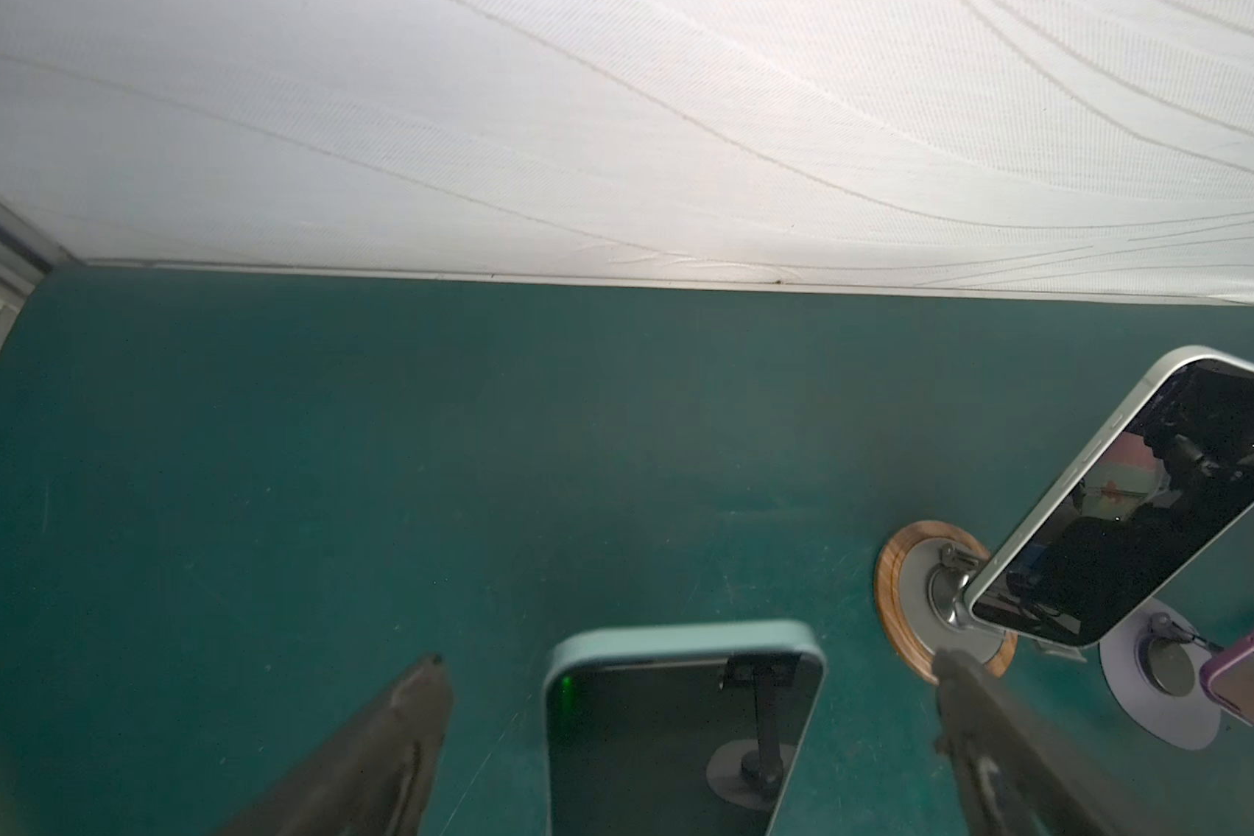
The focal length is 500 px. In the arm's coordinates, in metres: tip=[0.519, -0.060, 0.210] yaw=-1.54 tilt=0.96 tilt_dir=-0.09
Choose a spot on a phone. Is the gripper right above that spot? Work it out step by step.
Phone: at (677, 710)
Spot straight below the gripper: (669, 693)
Offset right in the image ≈ 0.004 m
Offset up in the image ≈ -0.003 m
Image right, in the arm's axes = (cos(yaw), sin(yaw)) = (cos(-1.54), sin(-1.54)) = (0.031, -1.000)
Image up, in the arm's axes = (-sin(yaw), cos(yaw)) = (1.000, 0.031)
Move = offset right * image right + offset up * image up = 0.004 * (0.031, -1.000) + (-0.003) * (1.000, 0.031) = (-0.003, -0.004) m
Target = tip + move = (0.519, -0.060) + (-0.003, -0.004) = (0.516, -0.064) m
Length of the move = sqrt((-0.003)^2 + (-0.004)^2) = 0.005 m
Lined up (within 0.02 m)? 0.005 < 0.02, so yes
